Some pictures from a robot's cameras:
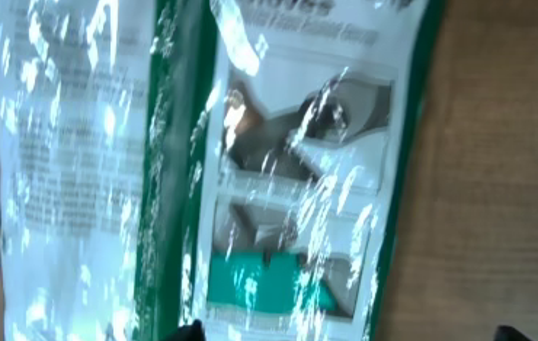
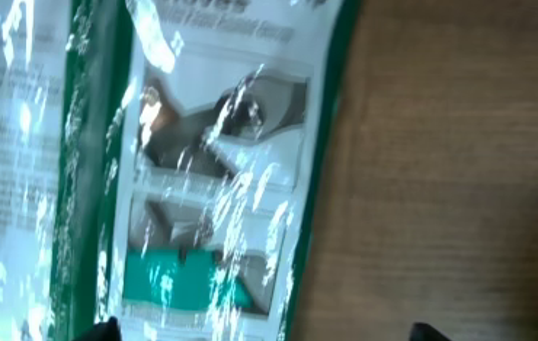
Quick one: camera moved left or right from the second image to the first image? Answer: Left
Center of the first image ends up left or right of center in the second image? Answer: Left
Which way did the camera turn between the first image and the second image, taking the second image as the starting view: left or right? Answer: Left
